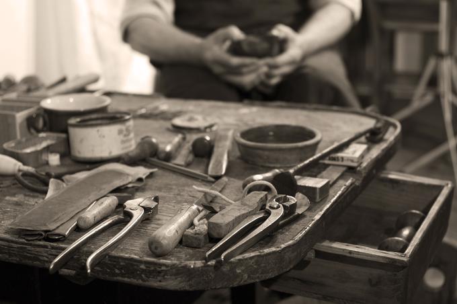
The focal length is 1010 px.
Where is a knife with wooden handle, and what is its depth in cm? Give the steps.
Position in the image: (180, 223)
Endpoints: (152, 252), (225, 178)
Span in the image = sqrt((225 - 152)**2 + (252 - 178)**2) = 104 px
True span ~ 15.4 cm
Depth = focal length * true span / span in the image = 1010 * 15.4 / 104 = 149.6 cm
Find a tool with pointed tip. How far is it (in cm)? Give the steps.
Position in the image: (289, 174)
Endpoints: (242, 186), (388, 124)
Span in the image = sqrt((388 - 242)**2 + (186 - 124)**2) = 159 px
True span ~ 26.6 cm
Depth = focal length * true span / span in the image = 1010 * 26.6 / 159 = 169.0 cm
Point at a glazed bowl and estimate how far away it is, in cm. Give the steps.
Position in the image: (277, 144)
Endpoints: (238, 146), (320, 141)
Span in the image = sqrt((320 - 238)**2 + (146 - 141)**2) = 82 px
True span ~ 15.0 cm
Depth = focal length * true span / span in the image = 1010 * 15.0 / 82 = 184.8 cm
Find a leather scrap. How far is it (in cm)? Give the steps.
Position in the image: (71, 200)
Endpoints: (12, 227), (126, 172)
Span in the image = sqrt((126 - 12)**2 + (227 - 172)**2) = 127 px
True span ~ 20.4 cm
Depth = focal length * true span / span in the image = 1010 * 20.4 / 127 = 162.2 cm
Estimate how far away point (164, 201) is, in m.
1.685
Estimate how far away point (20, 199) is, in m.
1.708
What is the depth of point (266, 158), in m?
1.824
